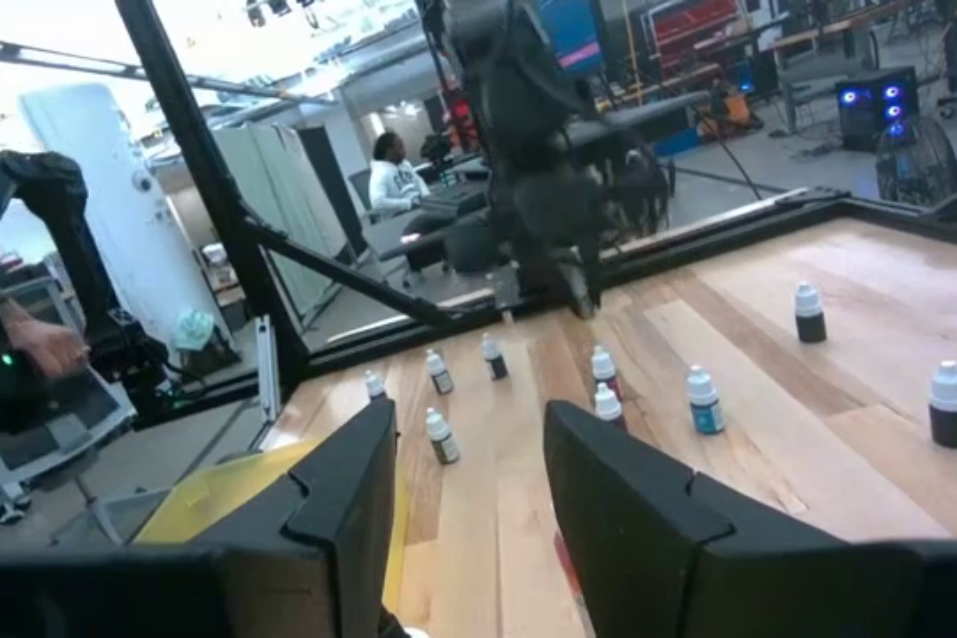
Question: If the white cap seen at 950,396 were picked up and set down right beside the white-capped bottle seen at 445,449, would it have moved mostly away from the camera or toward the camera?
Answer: away from the camera

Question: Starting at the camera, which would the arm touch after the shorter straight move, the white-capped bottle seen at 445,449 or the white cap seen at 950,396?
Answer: the white cap

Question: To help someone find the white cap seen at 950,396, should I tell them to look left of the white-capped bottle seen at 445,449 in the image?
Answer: no

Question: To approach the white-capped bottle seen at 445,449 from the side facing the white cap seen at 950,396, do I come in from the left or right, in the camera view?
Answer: right

